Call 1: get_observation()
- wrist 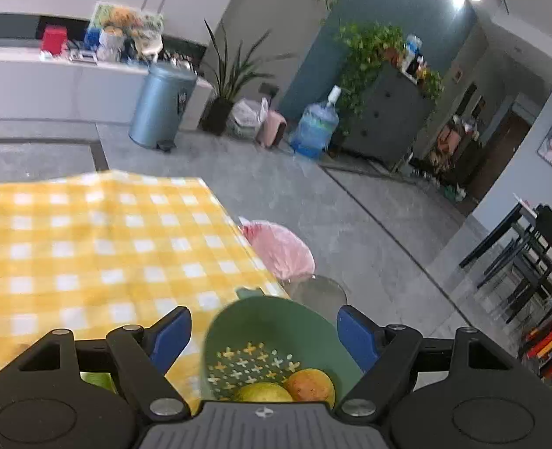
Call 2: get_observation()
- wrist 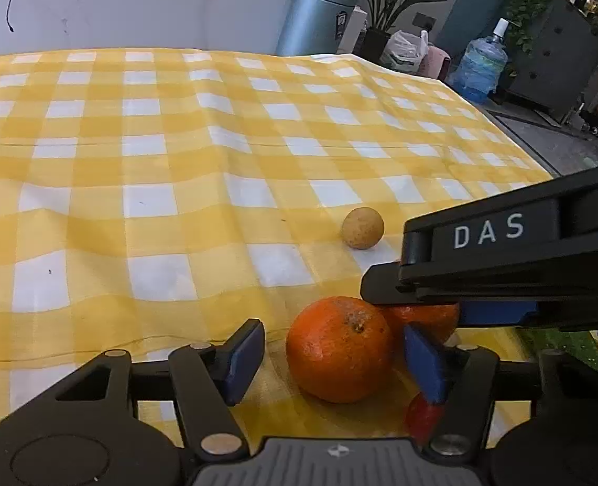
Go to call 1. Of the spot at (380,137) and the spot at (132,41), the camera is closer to the spot at (132,41).
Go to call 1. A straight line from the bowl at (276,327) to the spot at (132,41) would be 5.5 ft long.
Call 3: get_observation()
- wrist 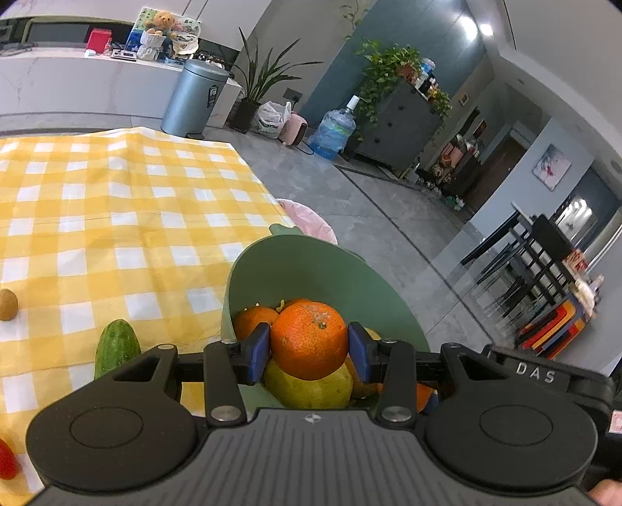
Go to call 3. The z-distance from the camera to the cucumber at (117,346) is 0.5 ft.
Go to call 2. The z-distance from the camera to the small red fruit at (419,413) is 0.5 ft.
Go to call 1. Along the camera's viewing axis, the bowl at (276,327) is 1.3 ft out.
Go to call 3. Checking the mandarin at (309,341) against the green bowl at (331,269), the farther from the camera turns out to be the green bowl.
